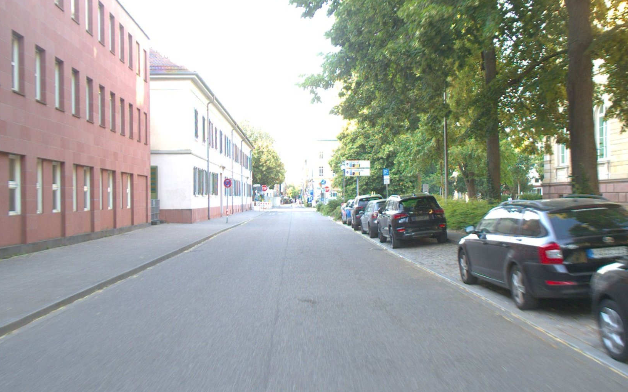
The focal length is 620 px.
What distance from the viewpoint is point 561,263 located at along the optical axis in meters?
7.84

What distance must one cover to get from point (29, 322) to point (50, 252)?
1004cm

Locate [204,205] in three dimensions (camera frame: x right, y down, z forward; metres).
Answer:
(-7.28, 0.60, 41.54)

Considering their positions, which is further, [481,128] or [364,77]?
[481,128]

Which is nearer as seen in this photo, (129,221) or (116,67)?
(116,67)

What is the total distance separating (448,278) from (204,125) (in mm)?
31996

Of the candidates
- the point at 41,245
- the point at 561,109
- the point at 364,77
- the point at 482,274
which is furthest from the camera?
the point at 561,109

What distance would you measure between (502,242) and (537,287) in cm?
131

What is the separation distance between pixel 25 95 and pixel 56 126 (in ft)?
7.29

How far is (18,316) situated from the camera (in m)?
8.23

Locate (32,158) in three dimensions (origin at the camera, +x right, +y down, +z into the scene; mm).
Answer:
(-7651, -979, 17022)

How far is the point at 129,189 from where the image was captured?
28.7m

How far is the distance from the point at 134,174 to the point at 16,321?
2154 centimetres

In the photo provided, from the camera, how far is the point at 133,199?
28742mm

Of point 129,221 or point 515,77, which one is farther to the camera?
point 129,221

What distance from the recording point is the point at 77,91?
2122cm

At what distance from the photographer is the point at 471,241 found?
1106 centimetres

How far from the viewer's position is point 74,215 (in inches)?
810

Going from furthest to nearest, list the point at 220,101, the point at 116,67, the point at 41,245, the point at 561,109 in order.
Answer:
1. the point at 220,101
2. the point at 116,67
3. the point at 561,109
4. the point at 41,245

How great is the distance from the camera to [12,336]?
7.46m

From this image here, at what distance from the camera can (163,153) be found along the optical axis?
120 feet

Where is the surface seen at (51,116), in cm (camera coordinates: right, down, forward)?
(-773, -222, 1845)

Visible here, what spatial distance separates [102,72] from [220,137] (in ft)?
86.7
